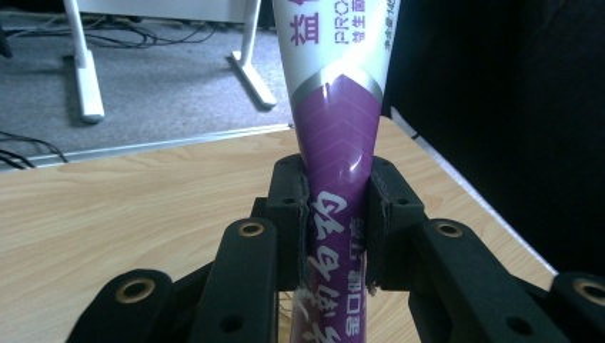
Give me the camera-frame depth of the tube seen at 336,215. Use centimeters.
Maybe 8.8 cm.
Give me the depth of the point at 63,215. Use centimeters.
Maybe 27.4 cm.
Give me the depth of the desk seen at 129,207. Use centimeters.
Maybe 29.6 cm.
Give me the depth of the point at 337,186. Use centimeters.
Maybe 8.7 cm.
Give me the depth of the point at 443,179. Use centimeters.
Maybe 47.0 cm.
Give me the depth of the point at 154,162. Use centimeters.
Maybe 34.3 cm.
